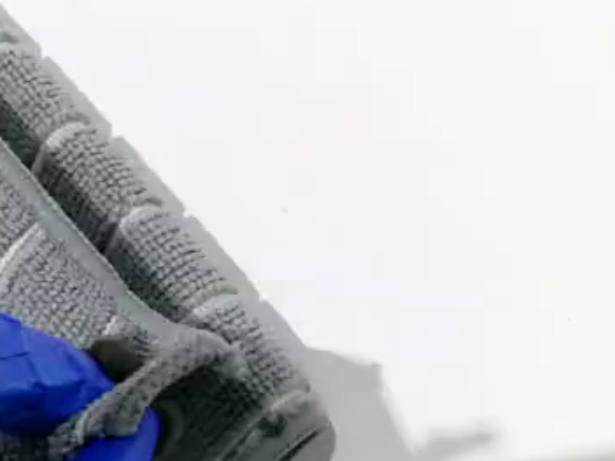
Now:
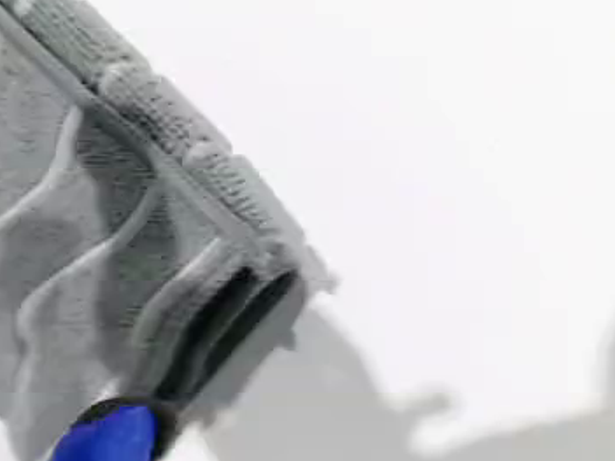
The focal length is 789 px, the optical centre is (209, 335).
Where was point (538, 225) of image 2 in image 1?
[614, 378]
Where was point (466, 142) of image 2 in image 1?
[534, 283]
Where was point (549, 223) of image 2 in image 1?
out of view
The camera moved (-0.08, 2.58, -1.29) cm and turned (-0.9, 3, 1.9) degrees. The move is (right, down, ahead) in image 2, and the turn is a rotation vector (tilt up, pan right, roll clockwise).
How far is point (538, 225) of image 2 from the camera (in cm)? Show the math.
Same point in image 1: (614, 378)
Lens distortion: small
With the camera's turn undone = (614, 378) rotated by (0.9, -3, -1.9) degrees = (564, 352)
Shift in y = 352 - 225 = 127 px
Pixels from centre = 352 - 335 = 17 px
Depth = (focal length * move down - pixels from centre * move ahead) / shift = (789 * 2.58 - 17 * (-1.29)) / 127 = (2035.62 - (-21.93)) / 127 = 2057.55 / 127 = 16.2 cm
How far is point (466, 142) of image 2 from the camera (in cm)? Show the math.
Same point in image 1: (534, 283)
Lens distortion: small
With the camera's turn undone = (534, 283) rotated by (0.9, -3, -1.9) degrees = (485, 262)
Shift in y = 262 - 142 = 120 px
Pixels from centre = 262 - 335 = -73 px
Depth = (focal length * move down - pixels from centre * move ahead) / shift = (789 * 2.58 - (-73) * (-1.29)) / 120 = (2035.62 - 94.17) / 120 = 1941.45 / 120 = 16.2 cm
